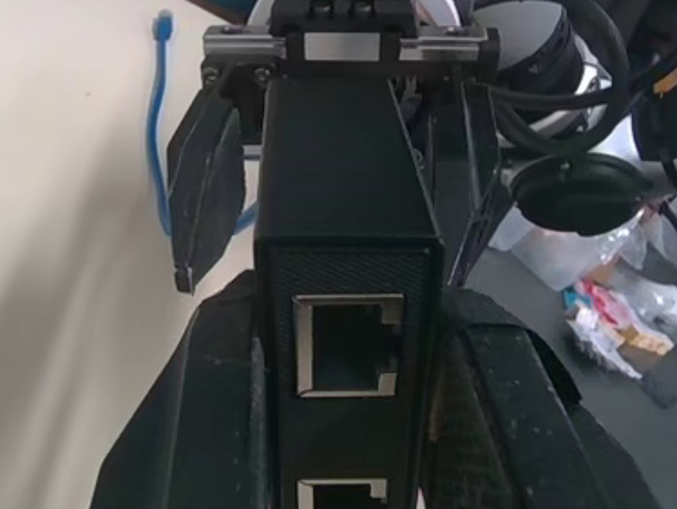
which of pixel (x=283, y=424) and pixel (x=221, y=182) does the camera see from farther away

Pixel (x=221, y=182).

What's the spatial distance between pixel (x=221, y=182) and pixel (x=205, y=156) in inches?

Approximately 0.3 inches.

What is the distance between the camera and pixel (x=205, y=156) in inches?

Approximately 5.7 inches.

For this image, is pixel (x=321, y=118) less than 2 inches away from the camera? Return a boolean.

False

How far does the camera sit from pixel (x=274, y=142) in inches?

Approximately 3.9 inches.

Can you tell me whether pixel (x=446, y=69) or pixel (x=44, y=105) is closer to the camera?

Pixel (x=446, y=69).

